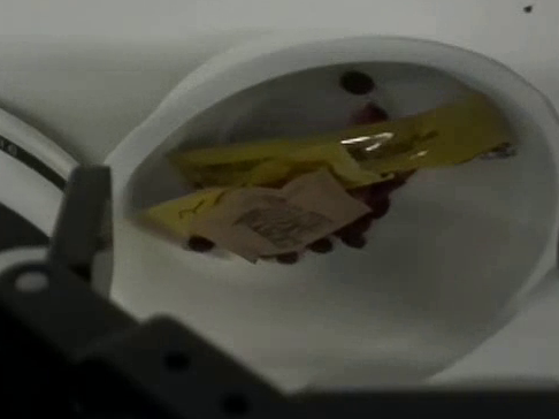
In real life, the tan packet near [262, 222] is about 5.2 cm long.
